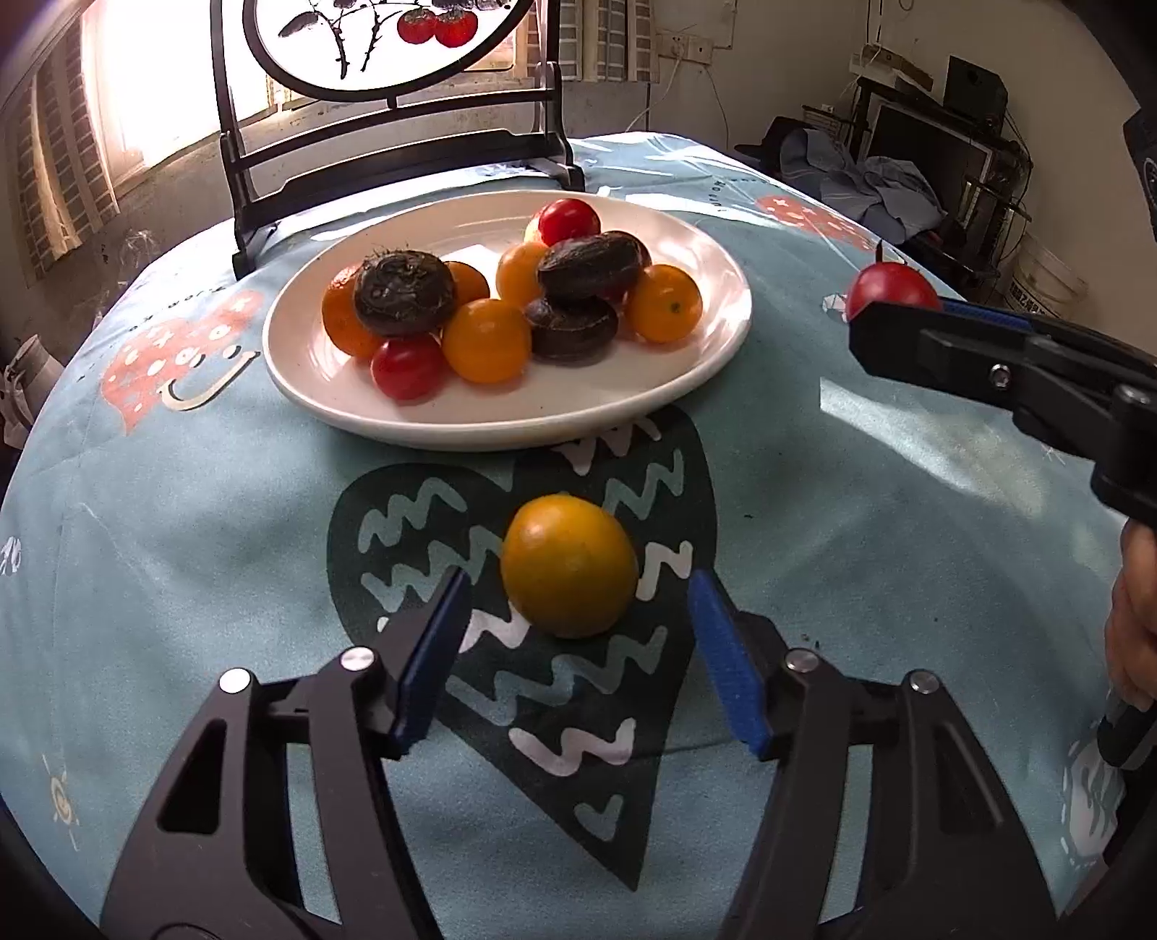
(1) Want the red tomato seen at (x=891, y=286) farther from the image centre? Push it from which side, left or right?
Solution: left
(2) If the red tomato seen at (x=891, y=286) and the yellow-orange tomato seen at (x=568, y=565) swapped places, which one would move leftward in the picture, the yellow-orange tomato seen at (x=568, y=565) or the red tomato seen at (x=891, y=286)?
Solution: the red tomato
